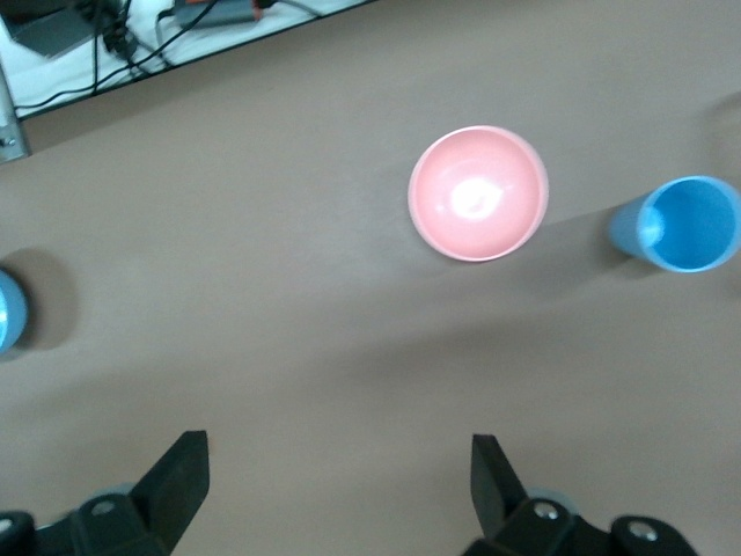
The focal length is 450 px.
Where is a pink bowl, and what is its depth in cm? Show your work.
Position in the image: (479, 180)
Edges: (409, 194), (547, 194)
Apparent size = 547 - 409 = 138 px
True size ≈ 14.2 cm
Distance from the camera = focal length × true size / apparent size = 450 × 14.2 / 138 = 46.3 cm
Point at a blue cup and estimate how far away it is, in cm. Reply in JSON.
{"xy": [683, 226], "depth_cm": 45.2}
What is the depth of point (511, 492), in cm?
11.4
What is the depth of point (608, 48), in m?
0.483
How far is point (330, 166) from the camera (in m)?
0.528
